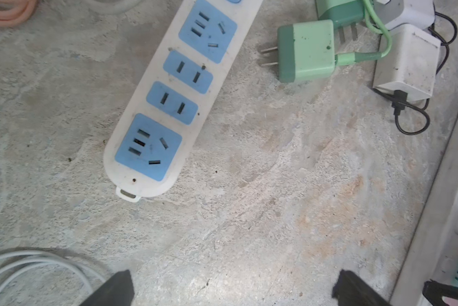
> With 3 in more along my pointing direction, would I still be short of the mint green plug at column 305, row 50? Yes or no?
yes
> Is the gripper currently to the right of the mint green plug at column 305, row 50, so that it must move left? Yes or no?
no
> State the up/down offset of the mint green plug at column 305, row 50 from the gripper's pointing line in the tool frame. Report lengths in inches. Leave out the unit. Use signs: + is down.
-2.7
